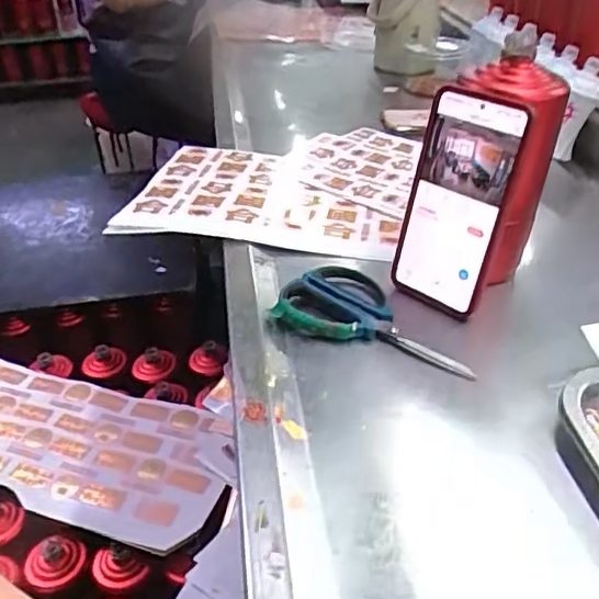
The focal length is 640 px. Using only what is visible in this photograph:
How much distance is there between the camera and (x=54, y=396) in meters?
1.019

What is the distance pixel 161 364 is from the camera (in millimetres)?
1128

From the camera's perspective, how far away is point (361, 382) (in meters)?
0.451

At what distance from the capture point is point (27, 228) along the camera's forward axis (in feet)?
4.848

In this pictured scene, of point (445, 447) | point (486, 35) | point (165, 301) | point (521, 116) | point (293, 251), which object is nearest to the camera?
point (445, 447)

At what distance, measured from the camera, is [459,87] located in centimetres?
49.1

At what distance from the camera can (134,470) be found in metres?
0.891

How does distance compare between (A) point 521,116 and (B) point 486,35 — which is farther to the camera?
(B) point 486,35

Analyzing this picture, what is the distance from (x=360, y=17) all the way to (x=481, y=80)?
113.2 cm

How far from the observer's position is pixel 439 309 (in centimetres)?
52.8

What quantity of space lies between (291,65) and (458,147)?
890mm

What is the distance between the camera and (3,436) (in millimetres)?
956

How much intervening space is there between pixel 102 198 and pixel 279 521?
132.2 cm

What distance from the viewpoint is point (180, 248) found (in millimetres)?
1248

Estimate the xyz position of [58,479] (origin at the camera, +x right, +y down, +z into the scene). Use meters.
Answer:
(-0.336, 0.252, 0.890)

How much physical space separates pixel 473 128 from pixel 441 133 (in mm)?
26

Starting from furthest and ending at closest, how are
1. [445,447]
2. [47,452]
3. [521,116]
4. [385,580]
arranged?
[47,452]
[521,116]
[445,447]
[385,580]

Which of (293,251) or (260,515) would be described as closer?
(260,515)

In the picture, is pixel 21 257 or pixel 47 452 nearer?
pixel 47 452

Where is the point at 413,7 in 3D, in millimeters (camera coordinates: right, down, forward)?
(203, -524, 1141)

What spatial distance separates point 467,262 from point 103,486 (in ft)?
2.033

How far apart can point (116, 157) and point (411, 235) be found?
1.490 m

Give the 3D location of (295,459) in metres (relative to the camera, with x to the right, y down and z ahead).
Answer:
(-0.002, 0.100, 0.398)
